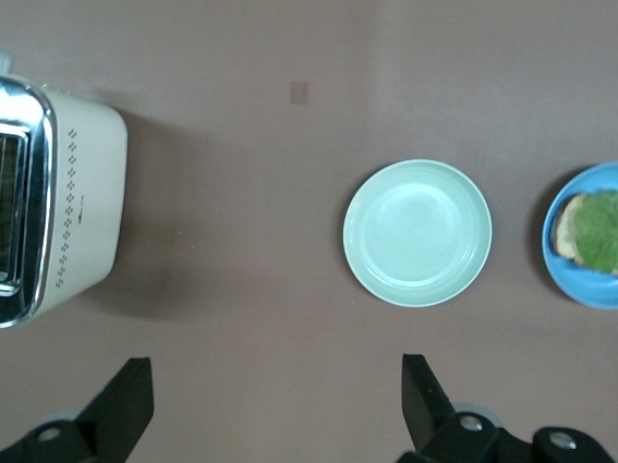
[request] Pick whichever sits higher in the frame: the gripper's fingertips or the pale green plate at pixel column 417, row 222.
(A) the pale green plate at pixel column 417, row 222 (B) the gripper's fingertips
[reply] (A) the pale green plate at pixel column 417, row 222
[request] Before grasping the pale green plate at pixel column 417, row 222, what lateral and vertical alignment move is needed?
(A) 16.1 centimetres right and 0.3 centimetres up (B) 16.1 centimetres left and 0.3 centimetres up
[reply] (A) 16.1 centimetres right and 0.3 centimetres up
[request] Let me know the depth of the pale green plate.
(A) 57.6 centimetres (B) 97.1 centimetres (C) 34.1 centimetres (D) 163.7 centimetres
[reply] (A) 57.6 centimetres
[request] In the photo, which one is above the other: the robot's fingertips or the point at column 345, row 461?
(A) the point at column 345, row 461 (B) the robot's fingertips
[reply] (B) the robot's fingertips
